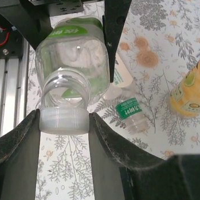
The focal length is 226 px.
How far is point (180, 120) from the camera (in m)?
0.42
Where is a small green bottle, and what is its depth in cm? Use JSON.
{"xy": [129, 111], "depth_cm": 38.8}
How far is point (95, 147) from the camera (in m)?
0.11
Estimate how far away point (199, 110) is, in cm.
37.6
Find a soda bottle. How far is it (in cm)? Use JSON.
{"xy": [73, 60], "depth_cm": 16.8}
